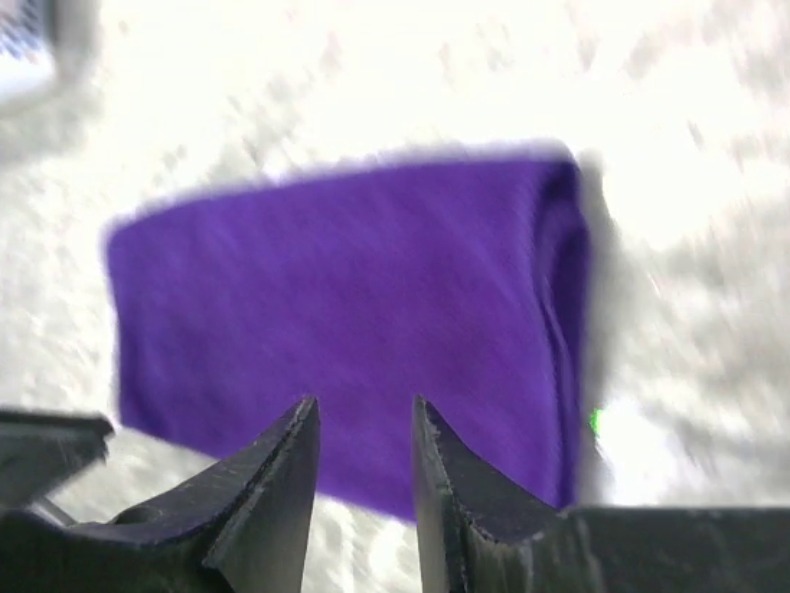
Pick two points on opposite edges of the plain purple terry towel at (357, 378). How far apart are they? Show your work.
Real span ≈ 15.6 cm
Opposite edges: (342, 174), (368, 507)
Span in the image = sqrt((368 - 342)^2 + (507 - 174)^2) = 334 px
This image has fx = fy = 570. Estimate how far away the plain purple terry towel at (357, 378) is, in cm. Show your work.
Depth = focal length * real span / span in the image = 570 * 15.6 / 334 = 26.6 cm
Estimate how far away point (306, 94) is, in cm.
27.7
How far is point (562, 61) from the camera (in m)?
0.196
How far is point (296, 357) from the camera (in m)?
0.291
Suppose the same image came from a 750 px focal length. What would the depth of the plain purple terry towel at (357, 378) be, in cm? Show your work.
Depth = focal length * real span / span in the image = 750 * 15.6 / 334 = 35.0 cm
